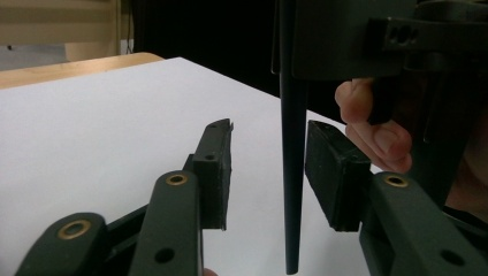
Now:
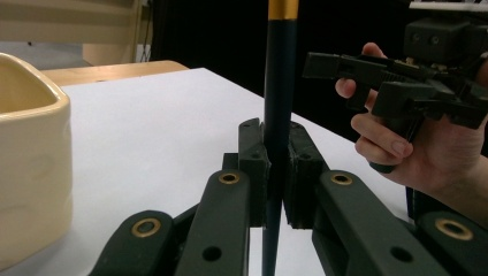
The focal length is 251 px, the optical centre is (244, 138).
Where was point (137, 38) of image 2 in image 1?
[119, 33]
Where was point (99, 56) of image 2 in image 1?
[82, 55]
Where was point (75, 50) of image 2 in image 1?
[58, 51]
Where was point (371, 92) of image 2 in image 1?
hidden
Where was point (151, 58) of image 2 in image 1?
[134, 53]
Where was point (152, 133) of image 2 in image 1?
[114, 132]
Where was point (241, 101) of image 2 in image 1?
[219, 90]
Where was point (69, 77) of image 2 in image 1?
[26, 77]
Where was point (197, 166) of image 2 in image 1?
[163, 163]
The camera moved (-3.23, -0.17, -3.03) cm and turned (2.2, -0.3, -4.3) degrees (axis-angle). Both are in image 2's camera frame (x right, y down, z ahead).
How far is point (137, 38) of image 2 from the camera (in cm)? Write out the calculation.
Same point in image 1: (119, 33)
Lens distortion: small
Corrected for the turn = (119, 33) rotated by (-2.2, 0.3, 4.3) degrees = (130, 36)
Parallax in x = 130 - 137 = -7 px, too small to triangulate
Estimated depth ≈ 172.4 cm
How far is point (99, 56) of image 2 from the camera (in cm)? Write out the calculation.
Same point in image 1: (82, 55)
Lens distortion: small
Corrected for the turn = (82, 55) rotated by (-2.2, 0.3, 4.3) degrees = (92, 54)
Parallax in x = 92 - 99 = -7 px, too small to triangulate
Estimated depth ≈ 195.8 cm
